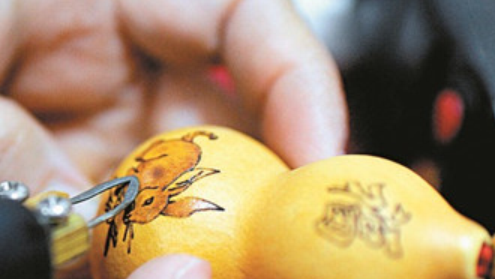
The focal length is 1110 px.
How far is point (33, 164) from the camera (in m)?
0.26
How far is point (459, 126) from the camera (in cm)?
28.4
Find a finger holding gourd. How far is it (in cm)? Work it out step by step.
Location: (291, 243)
Edges: (105, 207), (483, 276)
Apparent span = sqrt((483 - 105)^2 + (276 - 207)^2) = 384 px
Actual span: about 7.0 cm
Distance = focal length * actual span / apparent span = 1110 * 7.0 / 384 = 20.2 cm
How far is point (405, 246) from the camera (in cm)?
19.3
